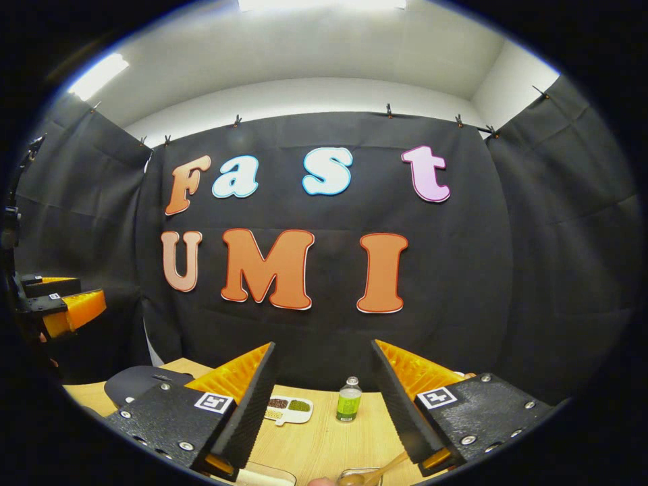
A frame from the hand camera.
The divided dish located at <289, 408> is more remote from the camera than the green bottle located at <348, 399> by seven centimetres.
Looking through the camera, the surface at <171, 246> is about seventy-six centimetres away.
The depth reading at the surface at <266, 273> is seventy-one centimetres.
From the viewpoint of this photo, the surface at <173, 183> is eighty centimetres away.
